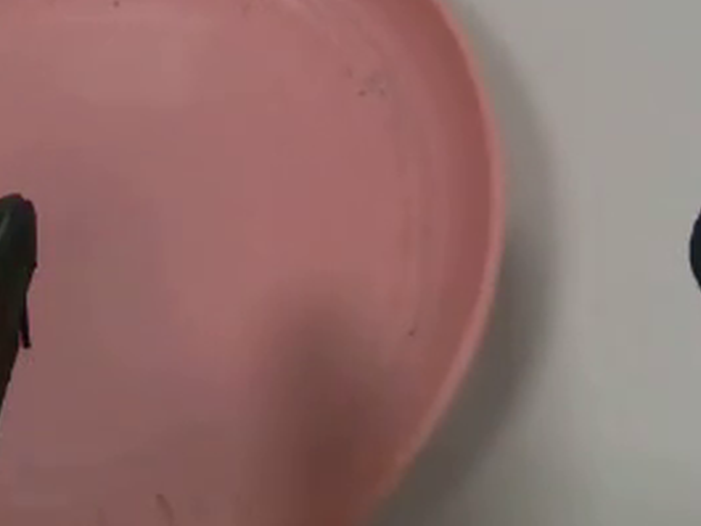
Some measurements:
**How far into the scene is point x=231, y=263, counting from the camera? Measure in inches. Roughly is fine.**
7 in.

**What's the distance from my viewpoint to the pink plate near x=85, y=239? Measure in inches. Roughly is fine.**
8 in.

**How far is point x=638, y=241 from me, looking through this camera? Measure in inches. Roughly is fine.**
8 in.

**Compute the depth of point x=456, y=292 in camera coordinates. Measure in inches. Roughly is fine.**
7 in.

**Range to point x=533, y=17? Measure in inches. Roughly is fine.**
9 in.

